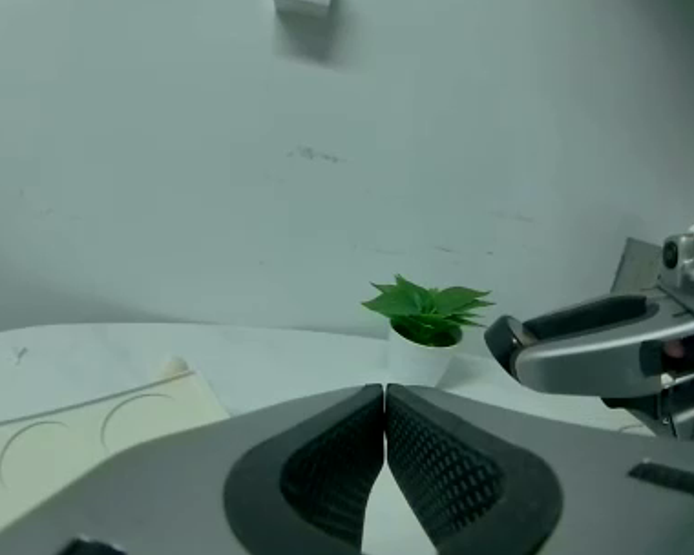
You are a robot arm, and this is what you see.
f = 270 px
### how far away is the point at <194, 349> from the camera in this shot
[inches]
16.6 inches

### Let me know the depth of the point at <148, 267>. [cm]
44.2 centimeters

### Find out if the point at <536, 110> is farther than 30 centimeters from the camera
yes

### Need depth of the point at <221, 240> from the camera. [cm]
44.5 centimeters

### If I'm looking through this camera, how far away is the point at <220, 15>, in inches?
12.0 inches

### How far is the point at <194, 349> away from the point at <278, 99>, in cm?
41.5 centimeters

